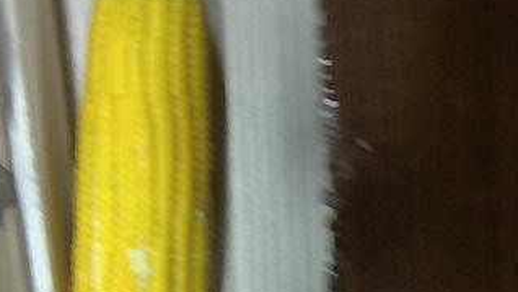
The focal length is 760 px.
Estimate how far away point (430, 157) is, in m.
0.22
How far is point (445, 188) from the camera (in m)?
0.22
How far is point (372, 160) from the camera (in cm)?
21.9
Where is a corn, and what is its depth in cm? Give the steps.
Pixel: (144, 147)
Opposite edges: (78, 138), (208, 141)
Apparent size = sqrt((208 - 78)^2 + (141 - 138)^2) = 130 px
Real size: about 4.6 cm
Distance from the camera = focal length * real size / apparent size = 760 * 4.6 / 130 = 26.9 cm
